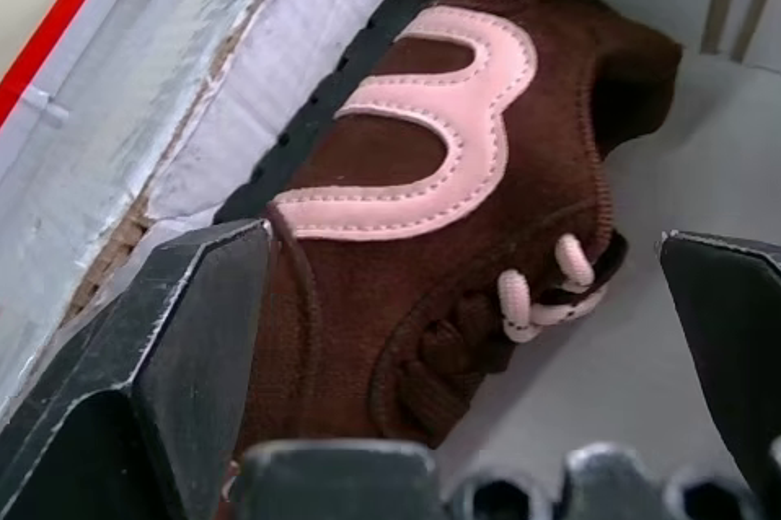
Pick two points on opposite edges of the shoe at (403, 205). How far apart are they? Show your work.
Real size ≈ 7.6 cm
Edge pixels: (296, 120), (554, 325)
Apparent size = √((554 − 296)² + (325 − 120)²) = 330 px
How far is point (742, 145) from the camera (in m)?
0.16
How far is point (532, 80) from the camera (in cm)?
14.4
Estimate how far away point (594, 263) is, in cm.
13.9
